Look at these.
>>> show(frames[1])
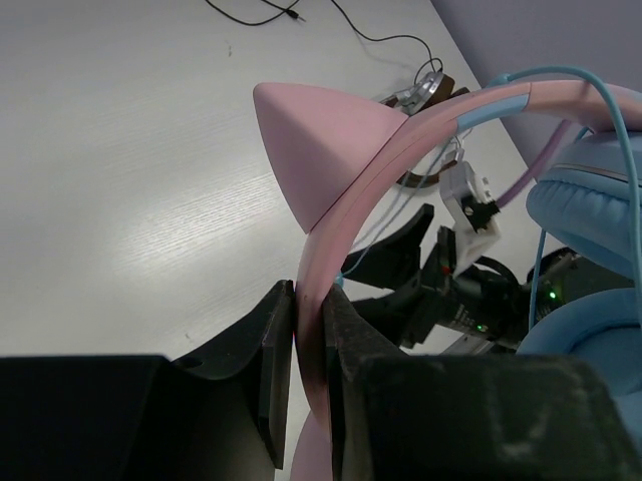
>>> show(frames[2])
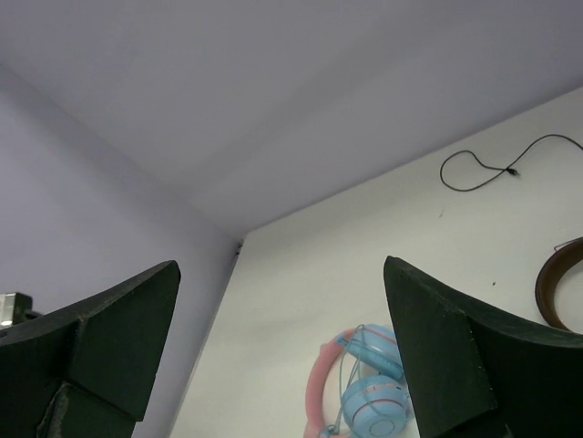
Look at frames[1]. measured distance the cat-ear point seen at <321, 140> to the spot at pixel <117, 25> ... 503 mm
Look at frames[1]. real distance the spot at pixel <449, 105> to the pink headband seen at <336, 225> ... 48 mm
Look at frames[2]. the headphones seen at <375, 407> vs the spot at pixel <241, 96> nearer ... the headphones seen at <375, 407>
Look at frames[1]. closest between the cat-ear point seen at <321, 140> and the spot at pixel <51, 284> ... the cat-ear point seen at <321, 140>
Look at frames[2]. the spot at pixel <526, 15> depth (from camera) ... 561 mm
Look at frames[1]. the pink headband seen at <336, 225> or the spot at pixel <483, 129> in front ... the pink headband seen at <336, 225>
